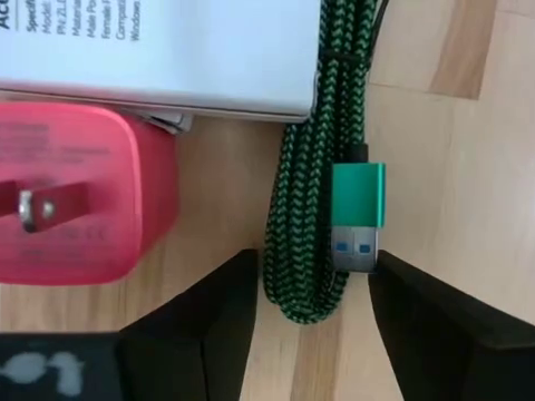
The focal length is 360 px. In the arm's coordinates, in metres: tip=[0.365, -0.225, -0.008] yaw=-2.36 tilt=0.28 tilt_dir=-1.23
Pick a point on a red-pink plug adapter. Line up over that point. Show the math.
Red-pink plug adapter: pixel (55, 204)
Going straight down, the gripper lands at: (315, 267)
Offset right in the image ≈ -0.054 m
Offset up in the image ≈ 0.024 m
Image right, in the arm's axes = (cos(yaw), sin(yaw)) = (cos(-2.36), sin(-2.36)) = (-0.710, -0.704)
Image up, in the arm's axes = (-sin(yaw), cos(yaw)) = (0.704, -0.710)
Move = offset right × image right + offset up × image up = -0.054 × (-0.710, -0.704) + 0.024 × (0.704, -0.710) = (0.055, 0.021) m
New position = tip + move = (0.365, -0.225) + (0.055, 0.021) = (0.420, -0.204) m
Length of the move = √(0.055² + 0.021²) = 0.059 m
Lined up before the move (within 0.02 m)? 0.059 ≥ 0.02, so no
